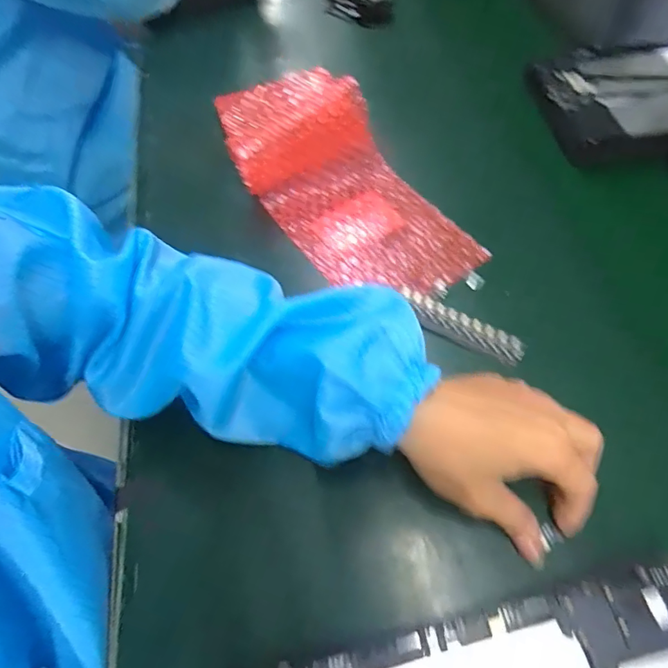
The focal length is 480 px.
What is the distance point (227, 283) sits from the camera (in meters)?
0.302

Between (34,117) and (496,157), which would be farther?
(34,117)

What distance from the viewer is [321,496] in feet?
1.030

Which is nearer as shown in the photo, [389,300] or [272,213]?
[389,300]

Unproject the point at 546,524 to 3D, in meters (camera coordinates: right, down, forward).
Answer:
(0.129, 0.116, 0.284)

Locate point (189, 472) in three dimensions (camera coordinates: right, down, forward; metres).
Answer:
(-0.096, 0.094, 0.327)

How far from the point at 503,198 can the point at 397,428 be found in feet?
1.188

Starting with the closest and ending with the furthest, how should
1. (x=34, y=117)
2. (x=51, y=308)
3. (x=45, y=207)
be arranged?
(x=51, y=308) < (x=45, y=207) < (x=34, y=117)

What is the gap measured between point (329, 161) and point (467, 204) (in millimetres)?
198

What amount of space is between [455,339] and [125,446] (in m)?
0.245

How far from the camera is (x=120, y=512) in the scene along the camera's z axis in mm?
312

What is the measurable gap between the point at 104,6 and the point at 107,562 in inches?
24.27

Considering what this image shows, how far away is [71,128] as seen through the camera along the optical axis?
2.355ft

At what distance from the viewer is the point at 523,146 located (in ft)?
1.618

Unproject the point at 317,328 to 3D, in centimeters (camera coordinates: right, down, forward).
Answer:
(-0.9, -0.3, 27.8)

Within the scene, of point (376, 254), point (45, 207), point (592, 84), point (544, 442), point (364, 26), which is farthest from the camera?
point (364, 26)

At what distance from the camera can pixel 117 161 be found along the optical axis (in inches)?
28.83

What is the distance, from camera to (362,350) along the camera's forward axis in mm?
255

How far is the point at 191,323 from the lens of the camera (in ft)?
0.916

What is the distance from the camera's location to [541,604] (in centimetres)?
24.2

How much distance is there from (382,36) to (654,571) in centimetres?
60.4

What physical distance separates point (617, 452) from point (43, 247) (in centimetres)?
39.9

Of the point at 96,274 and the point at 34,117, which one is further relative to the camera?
the point at 34,117
